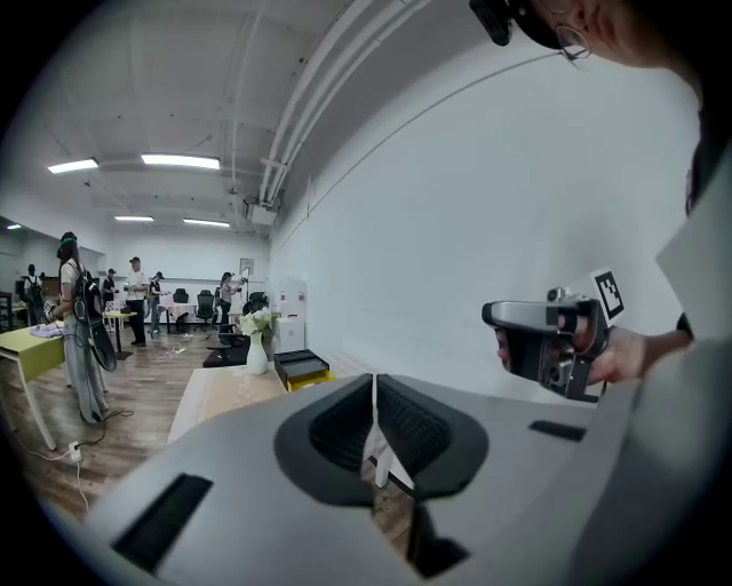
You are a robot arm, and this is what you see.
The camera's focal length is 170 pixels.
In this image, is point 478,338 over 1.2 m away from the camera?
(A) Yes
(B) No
(B) No
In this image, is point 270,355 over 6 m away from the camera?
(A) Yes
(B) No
(B) No
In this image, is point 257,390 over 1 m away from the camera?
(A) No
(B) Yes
(A) No
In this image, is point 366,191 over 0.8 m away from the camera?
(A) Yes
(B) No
(A) Yes
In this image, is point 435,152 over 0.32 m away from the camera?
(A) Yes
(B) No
(A) Yes
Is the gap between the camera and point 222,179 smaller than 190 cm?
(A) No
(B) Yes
(A) No
